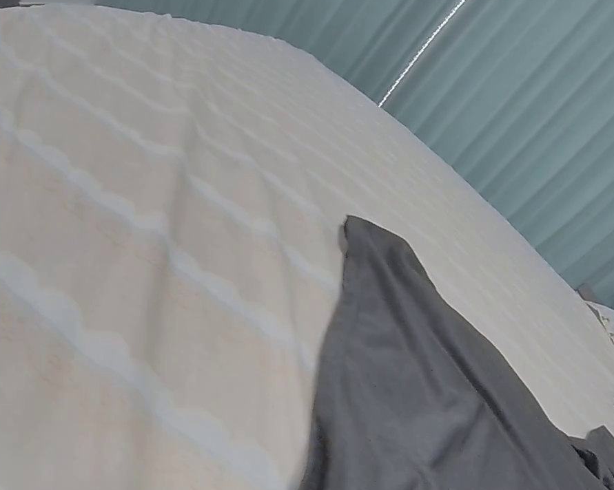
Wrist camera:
distance to the spot at (429, 168) minus distance to the spot at (256, 78)	337 mm
distance to the spot at (581, 197) minus distance to the spot at (481, 332)	1077 mm
distance to the spot at (359, 305) minus distance to the spot at (410, 413)	55 mm
the spot at (481, 332) to the spot at (256, 78) straight line	525 mm
the spot at (469, 107) z-depth	1475 mm
